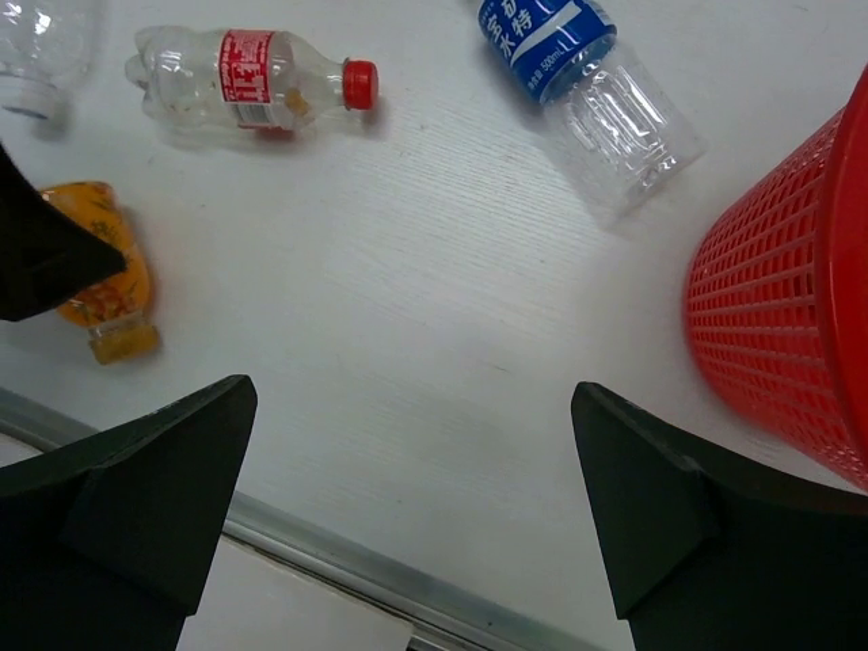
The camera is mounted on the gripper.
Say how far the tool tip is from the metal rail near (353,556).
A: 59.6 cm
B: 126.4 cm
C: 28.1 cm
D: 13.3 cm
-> C
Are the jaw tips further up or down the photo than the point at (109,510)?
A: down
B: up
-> B
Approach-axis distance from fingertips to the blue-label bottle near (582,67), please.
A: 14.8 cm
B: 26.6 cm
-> B
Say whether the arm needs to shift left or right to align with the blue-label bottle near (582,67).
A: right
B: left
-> A
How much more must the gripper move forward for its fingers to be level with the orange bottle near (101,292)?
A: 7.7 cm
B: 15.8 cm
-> B
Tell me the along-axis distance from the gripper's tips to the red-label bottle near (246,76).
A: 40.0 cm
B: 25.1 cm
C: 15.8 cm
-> B
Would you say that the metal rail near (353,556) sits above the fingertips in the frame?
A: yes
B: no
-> B
